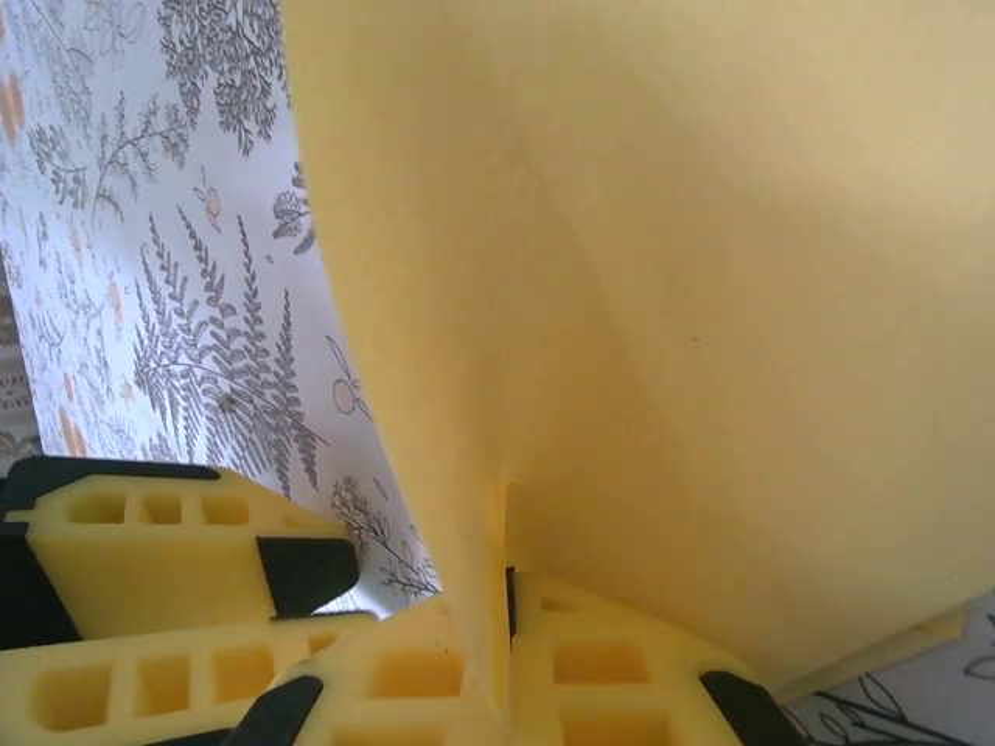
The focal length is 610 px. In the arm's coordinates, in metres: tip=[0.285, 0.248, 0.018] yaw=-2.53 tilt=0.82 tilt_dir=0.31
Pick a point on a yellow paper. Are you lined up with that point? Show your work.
Yellow paper: pixel (661, 268)
Where the gripper would land if lowered straight down: (541, 584)
Offset right in the image ~ 0.021 m
Offset up in the image ~ 0.050 m
Image right, in the arm's axes = (cos(yaw), sin(yaw)) = (cos(-2.53), sin(-2.53)) = (-0.819, -0.574)
Image up, in the arm's axes = (-sin(yaw), cos(yaw)) = (0.574, -0.819)
Move = offset right * image right + offset up * image up = 0.021 * (-0.819, -0.574) + 0.050 * (0.574, -0.819) = (0.012, -0.053) m
Target = tip + move = (0.285, 0.248) + (0.012, -0.053) = (0.297, 0.195) m
Length of the move = sqrt(0.012**2 + (-0.053)**2) = 0.054 m
Lined up (within 0.02 m)? 0.054 >= 0.02, so no
